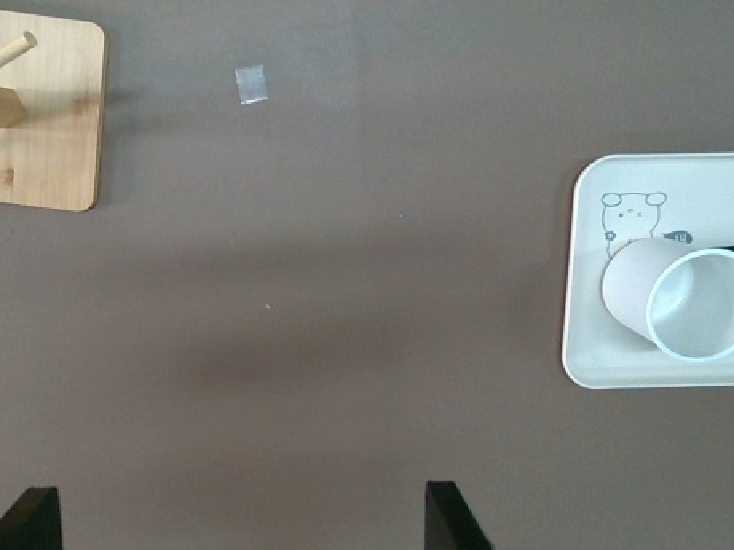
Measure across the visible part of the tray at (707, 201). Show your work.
Actual size: about 21.9 cm
Edges: (676, 155), (676, 386)
Size in the image = 386 - 155 = 231 px
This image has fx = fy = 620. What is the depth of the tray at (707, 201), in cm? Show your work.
Distance = focal length * actual size / size in the image = 620 * 21.9 / 231 = 58.8 cm
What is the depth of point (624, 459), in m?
0.61
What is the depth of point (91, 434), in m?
0.59
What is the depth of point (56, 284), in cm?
56.1
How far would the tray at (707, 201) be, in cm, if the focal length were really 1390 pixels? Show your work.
Distance = focal length * actual size / size in the image = 1390 * 21.9 / 231 = 131.8 cm
